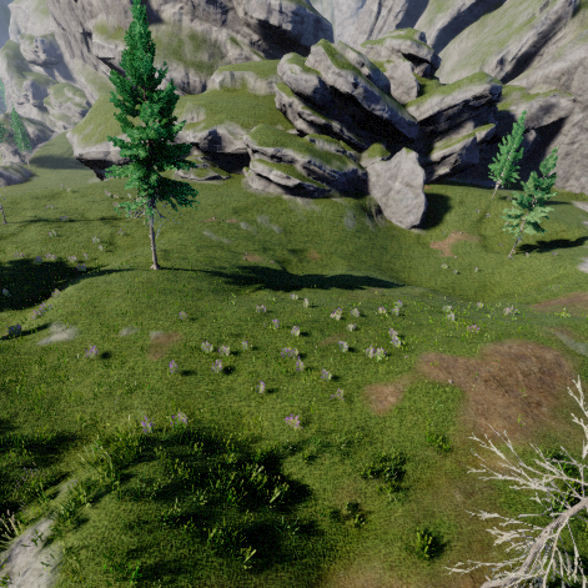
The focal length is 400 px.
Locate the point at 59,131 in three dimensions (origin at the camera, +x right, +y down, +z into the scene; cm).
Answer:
(-4652, -3178, 8225)

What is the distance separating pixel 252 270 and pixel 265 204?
1553 cm

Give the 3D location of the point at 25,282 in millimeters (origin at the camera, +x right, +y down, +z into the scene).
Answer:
(-18504, -671, 27704)

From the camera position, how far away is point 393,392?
17.4 m

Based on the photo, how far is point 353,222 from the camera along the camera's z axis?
1855 inches

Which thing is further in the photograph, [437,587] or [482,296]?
[482,296]

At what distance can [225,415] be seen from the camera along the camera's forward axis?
1637 centimetres

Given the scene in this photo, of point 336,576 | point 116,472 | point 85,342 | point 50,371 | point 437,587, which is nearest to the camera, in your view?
point 437,587

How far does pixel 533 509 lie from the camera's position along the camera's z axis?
1200cm

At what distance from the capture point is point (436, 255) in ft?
152

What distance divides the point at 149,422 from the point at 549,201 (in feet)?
200

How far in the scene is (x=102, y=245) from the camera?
33.8m

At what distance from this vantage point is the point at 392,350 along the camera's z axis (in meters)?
21.2

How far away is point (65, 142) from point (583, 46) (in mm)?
86420

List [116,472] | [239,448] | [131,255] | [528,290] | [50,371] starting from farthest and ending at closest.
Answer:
1. [528,290]
2. [131,255]
3. [50,371]
4. [239,448]
5. [116,472]

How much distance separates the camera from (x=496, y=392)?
1741 cm

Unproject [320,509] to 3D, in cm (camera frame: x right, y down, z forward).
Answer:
(88, 717, 1266)

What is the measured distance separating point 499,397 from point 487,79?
163 ft

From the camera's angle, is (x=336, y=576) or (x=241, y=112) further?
(x=241, y=112)

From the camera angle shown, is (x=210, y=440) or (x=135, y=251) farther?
(x=135, y=251)

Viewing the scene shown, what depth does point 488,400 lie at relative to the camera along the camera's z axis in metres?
17.0

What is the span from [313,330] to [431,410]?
8.57 meters

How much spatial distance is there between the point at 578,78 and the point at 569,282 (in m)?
39.3
